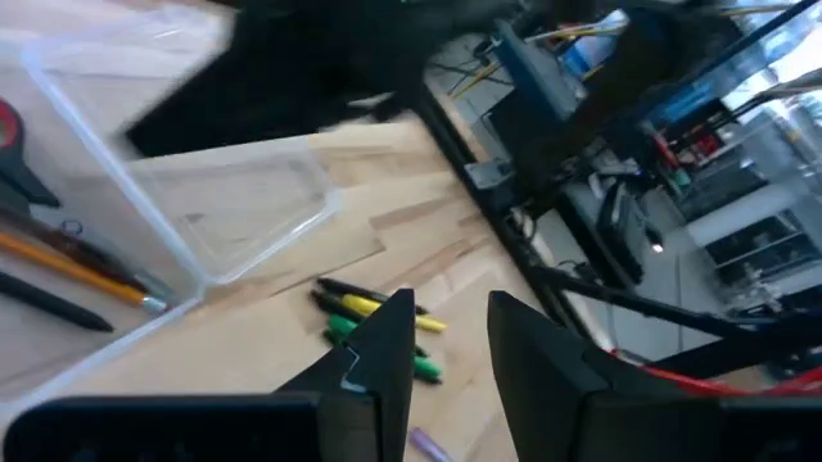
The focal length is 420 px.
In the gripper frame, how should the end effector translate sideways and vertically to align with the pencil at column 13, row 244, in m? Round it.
0.25 to the left / 0.03 down
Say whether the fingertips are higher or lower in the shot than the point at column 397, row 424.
higher
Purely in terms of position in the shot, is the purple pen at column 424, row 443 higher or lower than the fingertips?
lower
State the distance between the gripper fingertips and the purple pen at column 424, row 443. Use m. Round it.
0.32
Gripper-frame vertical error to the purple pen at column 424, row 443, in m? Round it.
0.25 down
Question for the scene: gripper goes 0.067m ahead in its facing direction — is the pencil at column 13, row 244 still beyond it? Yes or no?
yes
